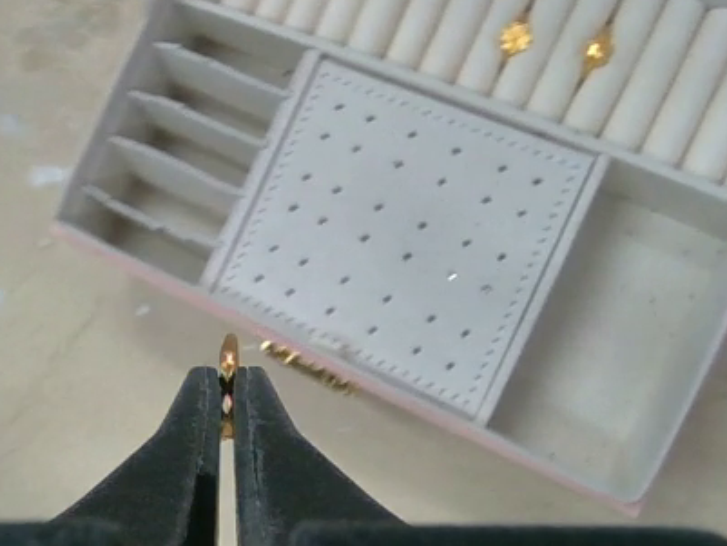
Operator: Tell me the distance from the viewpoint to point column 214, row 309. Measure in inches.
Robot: around 10.9 in
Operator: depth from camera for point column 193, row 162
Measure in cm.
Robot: around 30.7 cm
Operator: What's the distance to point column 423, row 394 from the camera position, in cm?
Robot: around 26.9 cm
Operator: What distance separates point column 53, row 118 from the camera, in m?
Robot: around 0.381 m
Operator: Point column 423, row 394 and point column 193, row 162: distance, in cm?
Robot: around 12.7 cm
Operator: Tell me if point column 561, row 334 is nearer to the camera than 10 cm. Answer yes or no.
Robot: no
